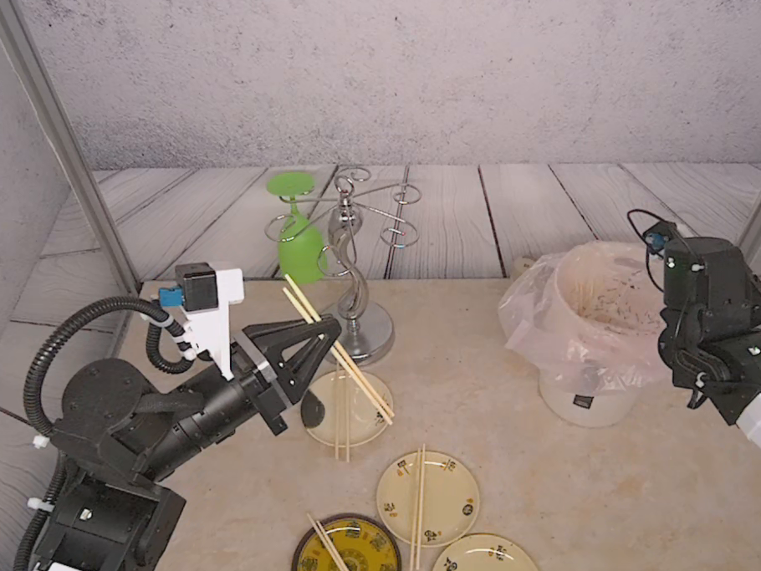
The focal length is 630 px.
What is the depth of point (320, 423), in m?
1.03
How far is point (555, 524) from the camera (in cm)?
91.5
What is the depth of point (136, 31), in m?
0.91
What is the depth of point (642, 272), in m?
0.95
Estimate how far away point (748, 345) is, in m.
0.54
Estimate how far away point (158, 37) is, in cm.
91.9
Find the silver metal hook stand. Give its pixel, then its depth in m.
(350, 191), 0.910 m
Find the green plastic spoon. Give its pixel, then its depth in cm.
(302, 241), 103.6 cm
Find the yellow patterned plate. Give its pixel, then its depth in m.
(370, 555), 0.886 m
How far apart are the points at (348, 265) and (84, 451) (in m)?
0.64
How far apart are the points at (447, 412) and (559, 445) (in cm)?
18.5
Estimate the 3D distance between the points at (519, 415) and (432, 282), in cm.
34.5
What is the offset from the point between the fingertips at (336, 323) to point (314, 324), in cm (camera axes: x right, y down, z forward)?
-1.7, 0.2, -1.7
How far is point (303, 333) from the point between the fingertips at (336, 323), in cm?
3.5
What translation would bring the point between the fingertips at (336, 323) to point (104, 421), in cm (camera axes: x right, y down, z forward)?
-14.5, 6.8, -13.7
